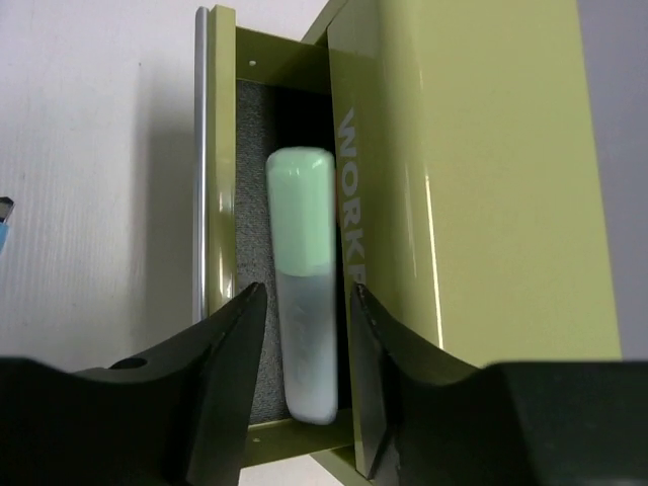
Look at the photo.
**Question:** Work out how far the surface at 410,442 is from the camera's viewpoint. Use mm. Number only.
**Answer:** 60

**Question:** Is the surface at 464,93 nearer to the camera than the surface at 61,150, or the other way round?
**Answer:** surface at 464,93

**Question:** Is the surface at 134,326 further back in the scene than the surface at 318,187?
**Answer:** Yes

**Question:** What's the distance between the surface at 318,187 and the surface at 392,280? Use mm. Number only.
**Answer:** 67

